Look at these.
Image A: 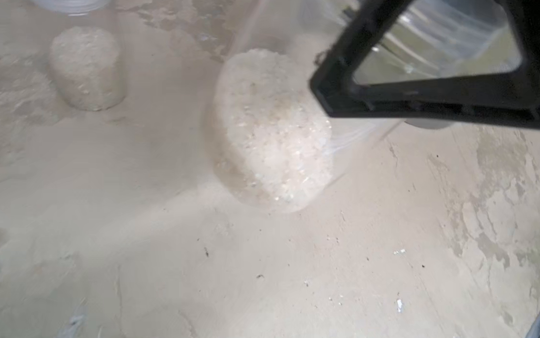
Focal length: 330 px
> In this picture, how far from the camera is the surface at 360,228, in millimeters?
Around 319 mm.
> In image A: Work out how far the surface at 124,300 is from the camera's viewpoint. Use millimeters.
Around 259 mm.
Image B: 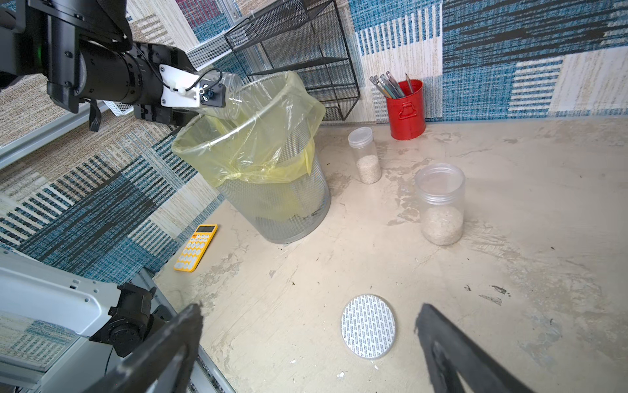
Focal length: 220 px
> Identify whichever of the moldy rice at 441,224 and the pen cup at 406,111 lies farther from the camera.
The pen cup.
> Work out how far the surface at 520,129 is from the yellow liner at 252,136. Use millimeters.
Around 572 mm.
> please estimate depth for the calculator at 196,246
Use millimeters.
Around 640 mm.
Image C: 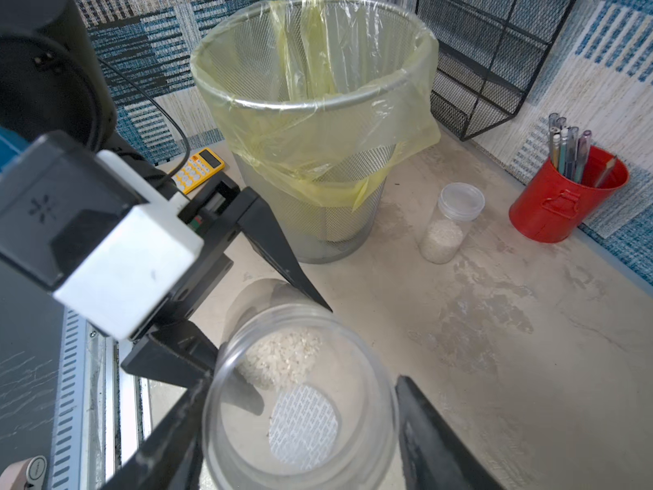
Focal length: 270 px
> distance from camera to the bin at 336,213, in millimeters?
Around 368 mm.
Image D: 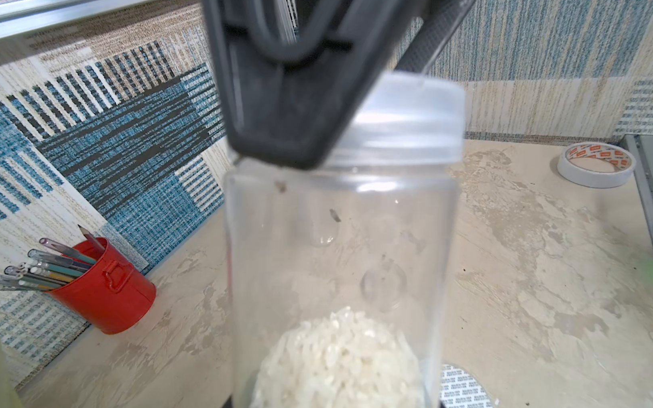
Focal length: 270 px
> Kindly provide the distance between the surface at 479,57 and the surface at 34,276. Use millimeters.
Around 820 mm.
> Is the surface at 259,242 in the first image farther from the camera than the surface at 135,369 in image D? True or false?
False.
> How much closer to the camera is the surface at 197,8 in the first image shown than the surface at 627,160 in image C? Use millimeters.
70 mm.
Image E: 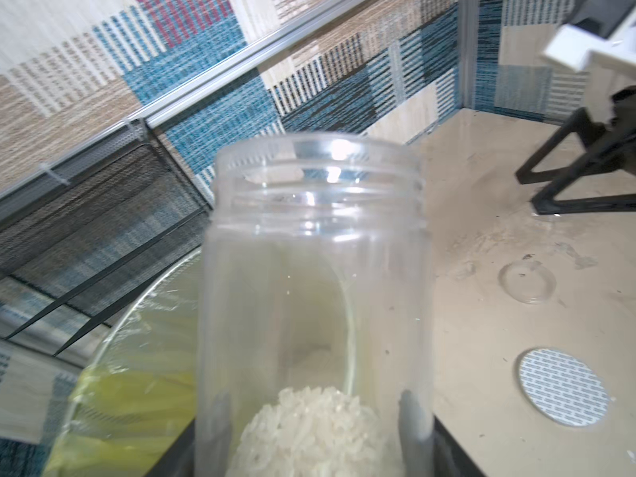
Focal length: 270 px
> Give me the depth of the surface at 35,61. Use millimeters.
Around 364 mm.
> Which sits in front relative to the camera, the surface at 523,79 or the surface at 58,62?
The surface at 58,62.
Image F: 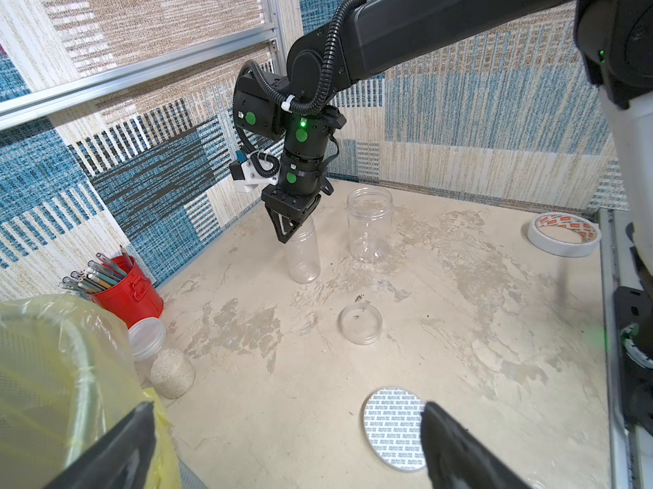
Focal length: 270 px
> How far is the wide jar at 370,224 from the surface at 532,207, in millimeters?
Around 393 mm.
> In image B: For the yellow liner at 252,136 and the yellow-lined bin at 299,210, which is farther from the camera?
The yellow-lined bin.
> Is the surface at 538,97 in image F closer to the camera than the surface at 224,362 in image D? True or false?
False.
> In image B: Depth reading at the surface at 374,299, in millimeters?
Around 364 mm.
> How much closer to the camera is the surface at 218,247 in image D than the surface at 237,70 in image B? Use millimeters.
337 mm.
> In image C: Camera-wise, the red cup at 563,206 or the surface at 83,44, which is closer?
The surface at 83,44.
